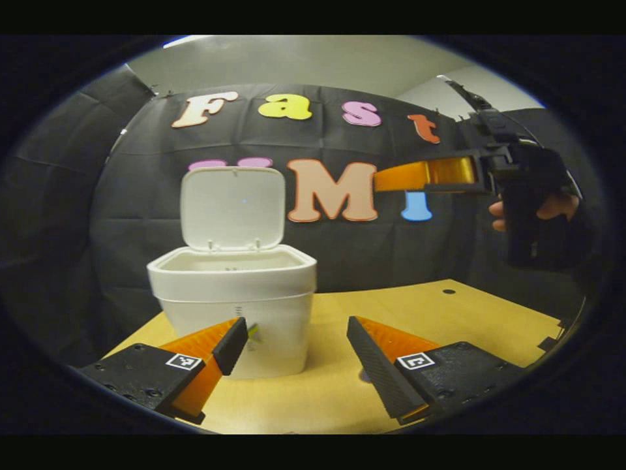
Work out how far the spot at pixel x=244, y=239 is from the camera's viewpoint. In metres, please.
0.370 m.

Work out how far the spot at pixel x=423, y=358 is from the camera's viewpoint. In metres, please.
0.066 m.

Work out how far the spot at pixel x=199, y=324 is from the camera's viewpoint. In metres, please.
0.203 m.

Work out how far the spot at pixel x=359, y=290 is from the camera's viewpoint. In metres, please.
0.832 m.

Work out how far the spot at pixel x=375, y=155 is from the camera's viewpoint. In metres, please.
0.742 m.

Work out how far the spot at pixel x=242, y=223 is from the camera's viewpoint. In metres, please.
0.361 m.

